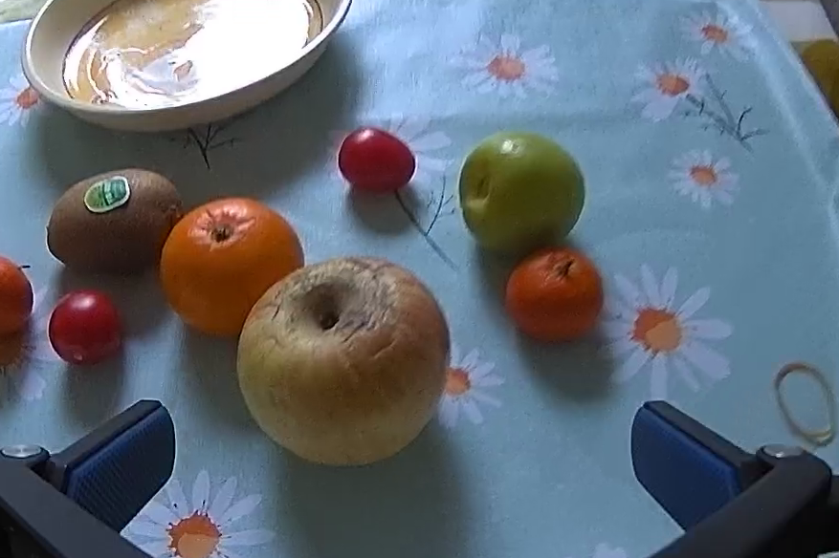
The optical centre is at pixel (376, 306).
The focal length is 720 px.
**Question:** so where's the russet apple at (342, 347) relative to the camera? x, y, z please, in cm, axes x right, y down, z forward.
**Answer:** (-1.7, 3.4, 21.8)

